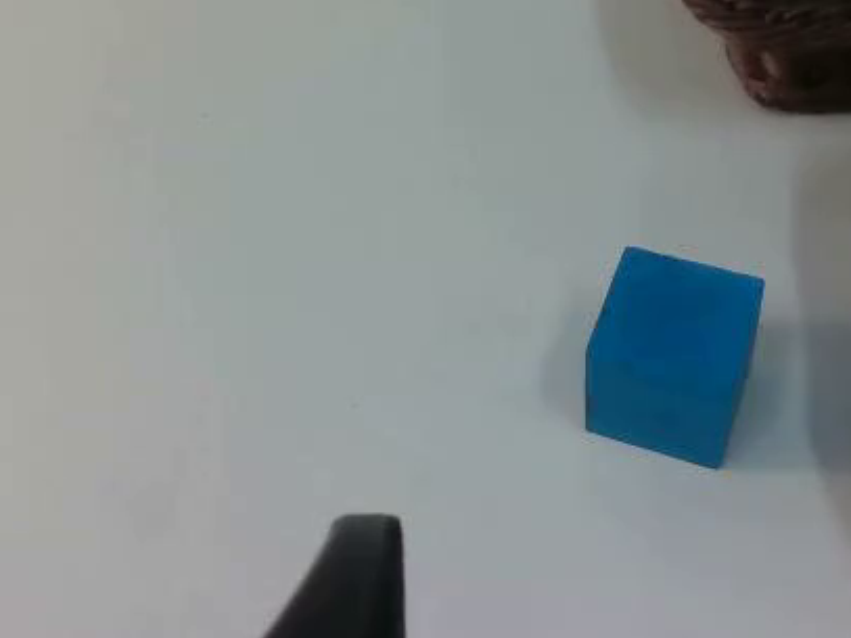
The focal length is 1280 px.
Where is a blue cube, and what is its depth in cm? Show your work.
Pixel: (676, 354)
Edge pixels: (642, 449), (695, 262)
Span in pixels = sqrt((695 - 642)**2 + (449 - 262)**2) = 194 px
Actual span ~ 6.7 cm
Distance from the camera = focal length * actual span / span in pixels = 1280 * 6.7 / 194 = 44.2 cm
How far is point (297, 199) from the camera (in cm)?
53.3
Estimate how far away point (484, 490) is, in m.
0.44
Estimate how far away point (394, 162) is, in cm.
54.3
